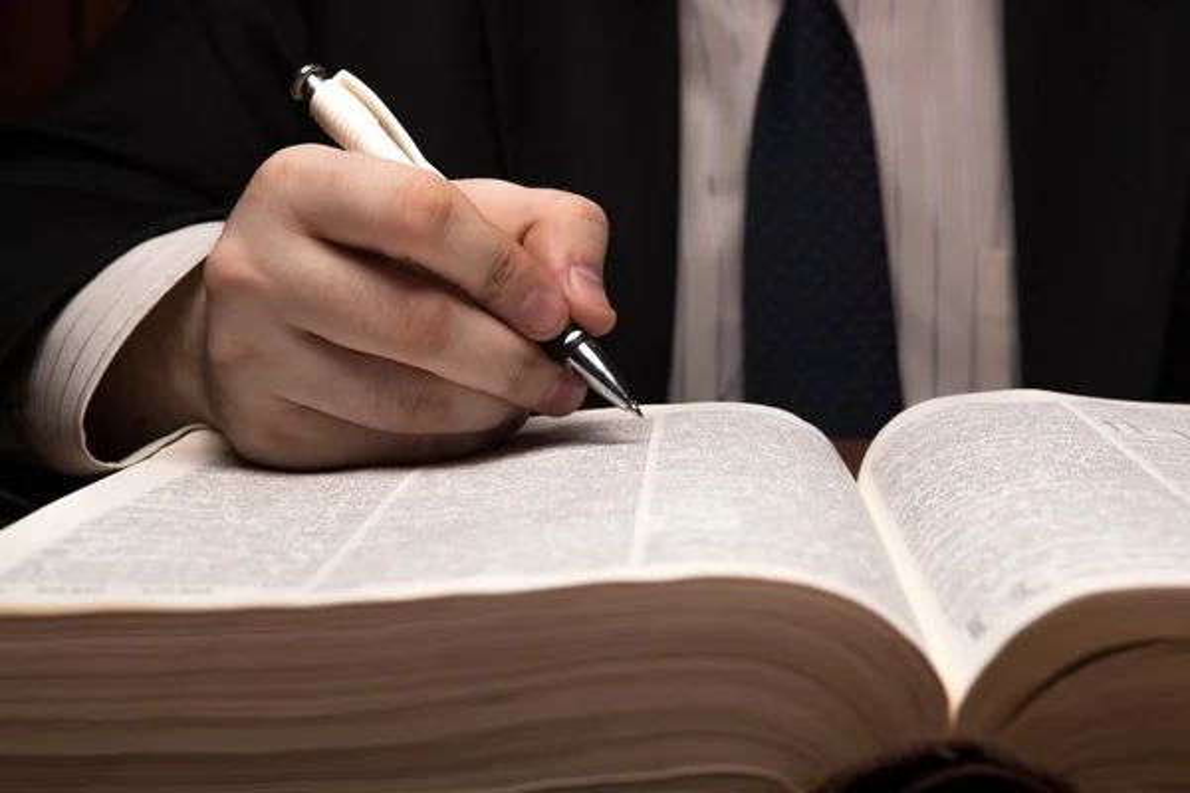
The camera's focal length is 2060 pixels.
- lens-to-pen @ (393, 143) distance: 53.4 centimetres.
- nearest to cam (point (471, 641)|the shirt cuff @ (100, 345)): Point (471, 641).
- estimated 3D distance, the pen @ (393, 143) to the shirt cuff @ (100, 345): 10.3 centimetres.
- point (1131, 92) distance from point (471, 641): 42.6 centimetres.
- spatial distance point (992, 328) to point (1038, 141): 6.9 centimetres.
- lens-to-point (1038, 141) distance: 73.2 centimetres.
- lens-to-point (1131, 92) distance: 73.5 centimetres.
